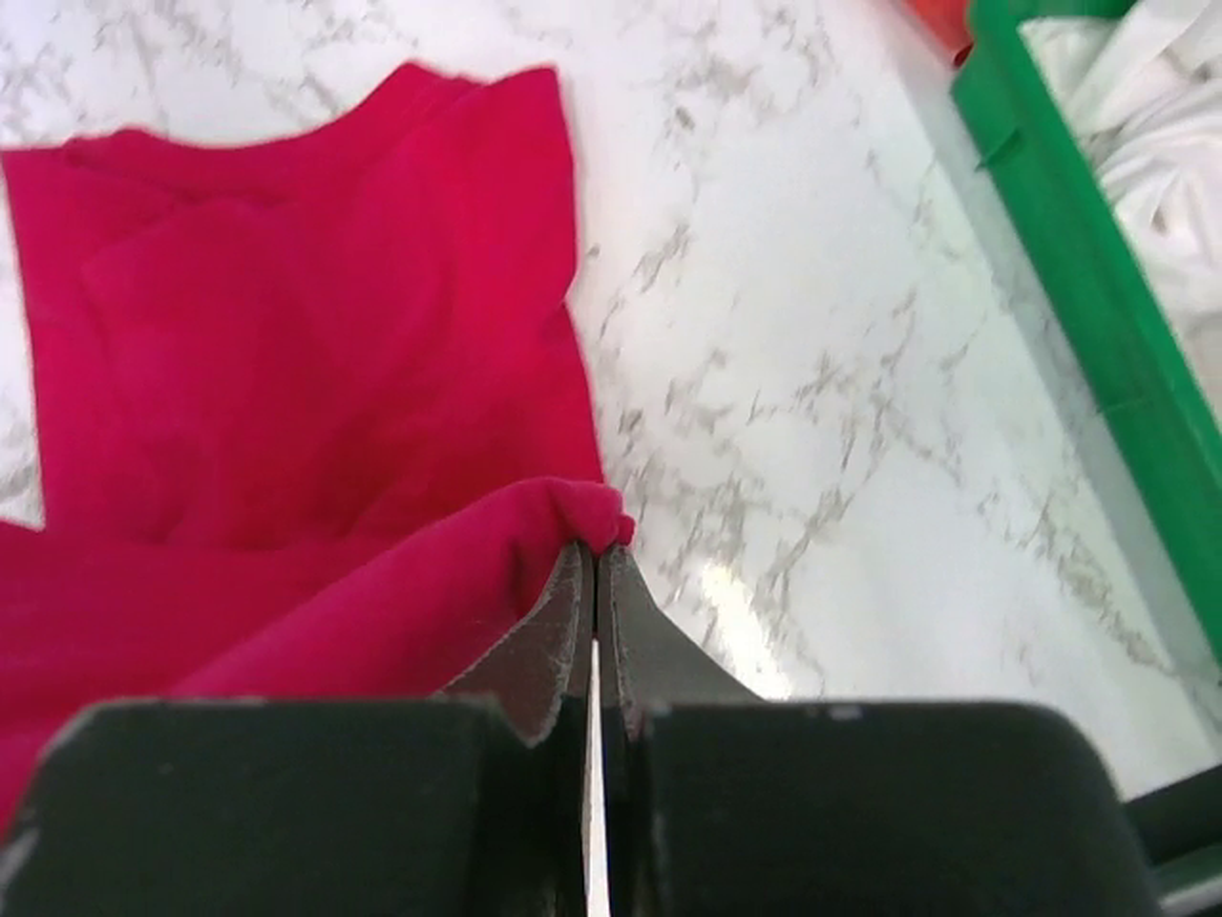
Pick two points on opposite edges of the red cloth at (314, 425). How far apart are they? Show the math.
Real span ~ 24.4 cm
Endpoints: (43, 469), (584, 383)
Apparent span = sqrt((584 - 43)**2 + (469 - 383)**2) = 548 px
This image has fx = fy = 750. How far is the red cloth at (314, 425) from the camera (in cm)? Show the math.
Depth = focal length * real span / apparent span = 750 * 24.4 / 548 = 33.4 cm
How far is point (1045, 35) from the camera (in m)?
0.336
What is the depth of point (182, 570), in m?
0.306
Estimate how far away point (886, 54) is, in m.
0.362
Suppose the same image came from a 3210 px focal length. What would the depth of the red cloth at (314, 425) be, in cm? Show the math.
Depth = focal length * real span / apparent span = 3210 * 24.4 / 548 = 142.9 cm
